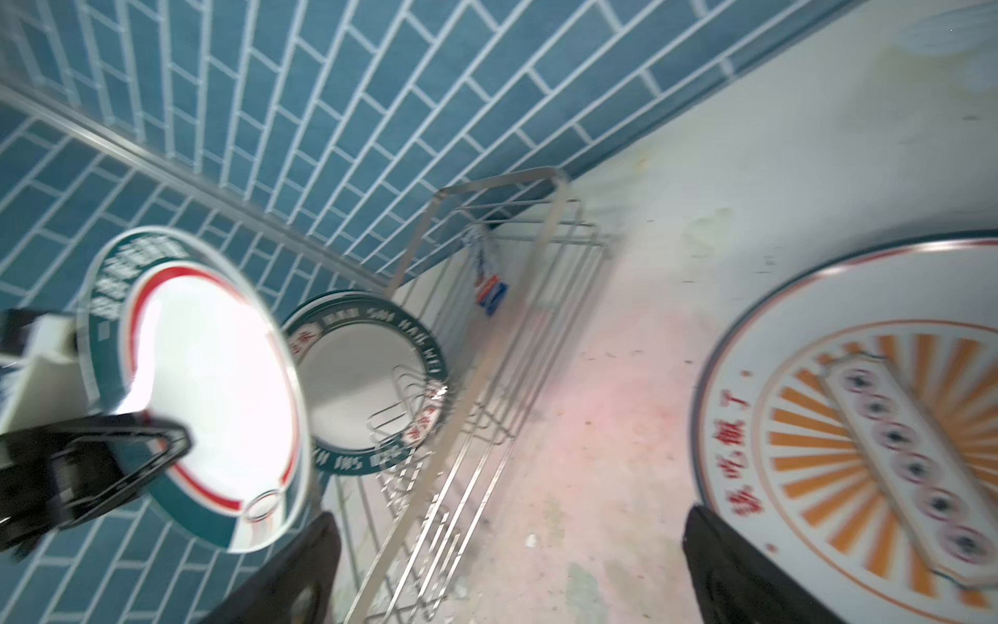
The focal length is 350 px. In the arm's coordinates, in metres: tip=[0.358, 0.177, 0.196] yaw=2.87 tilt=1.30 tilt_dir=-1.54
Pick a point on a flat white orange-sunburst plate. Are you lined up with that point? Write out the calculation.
Flat white orange-sunburst plate: at (864, 432)
Spot straight below the gripper: (747, 584)
Offset right in the picture ~ 0.081 m
Offset up in the picture ~ 0.045 m
Picture right, in the arm's axes = (cos(yaw), sin(yaw)) = (cos(2.87), sin(2.87)) = (-0.963, 0.268)
Picture up, in the arm's axes = (-sin(yaw), cos(yaw)) = (-0.268, -0.963)
Move = offset right * picture right + offset up * picture up = 0.081 * (-0.963, 0.268) + 0.045 * (-0.268, -0.963) = (-0.090, -0.022) m
Target = tip + move = (0.358, 0.177) + (-0.090, -0.022) = (0.268, 0.155) m
Distance to move = sqrt((-0.090)**2 + (-0.022)**2) = 0.093 m
Lined up (within 0.02 m)? 0.093 >= 0.02, so no
